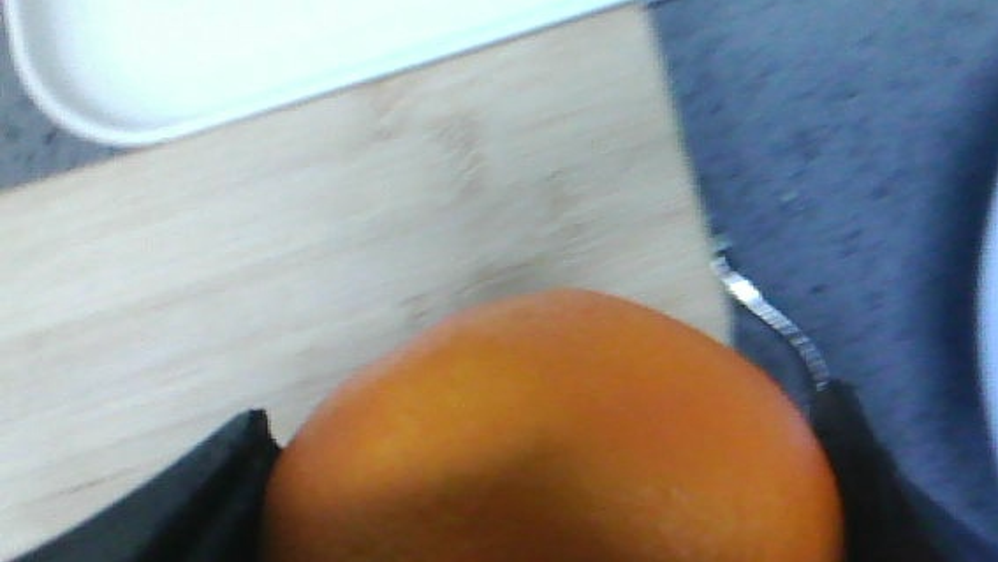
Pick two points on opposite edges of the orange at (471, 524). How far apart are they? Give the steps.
Real span ≈ 6.4 cm
Edges: (264, 524), (840, 524)
Span in pixels = 840 − 264 = 576 px
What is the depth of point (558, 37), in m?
0.210
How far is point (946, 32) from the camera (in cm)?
22.5
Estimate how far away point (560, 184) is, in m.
0.205
